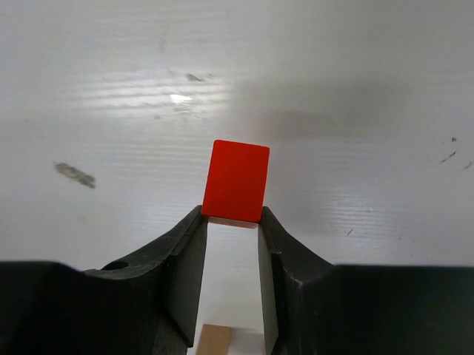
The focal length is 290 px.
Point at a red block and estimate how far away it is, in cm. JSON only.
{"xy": [234, 192], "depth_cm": 12.8}
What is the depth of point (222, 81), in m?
0.18
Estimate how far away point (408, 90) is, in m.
0.17
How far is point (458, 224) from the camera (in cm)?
20.3
